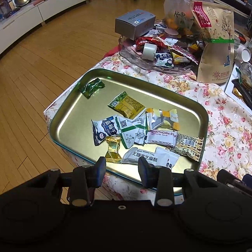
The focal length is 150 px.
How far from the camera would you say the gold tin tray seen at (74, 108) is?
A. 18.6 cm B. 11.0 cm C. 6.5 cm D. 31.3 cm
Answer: D. 31.3 cm
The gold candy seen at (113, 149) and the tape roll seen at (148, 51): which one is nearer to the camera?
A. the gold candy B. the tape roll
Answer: A. the gold candy
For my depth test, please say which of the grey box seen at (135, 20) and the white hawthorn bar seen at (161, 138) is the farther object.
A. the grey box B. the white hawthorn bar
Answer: A. the grey box
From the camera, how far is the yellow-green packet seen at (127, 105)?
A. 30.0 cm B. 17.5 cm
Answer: A. 30.0 cm
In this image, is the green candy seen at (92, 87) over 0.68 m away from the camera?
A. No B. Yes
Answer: A. No
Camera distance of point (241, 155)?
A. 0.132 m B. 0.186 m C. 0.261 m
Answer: C. 0.261 m
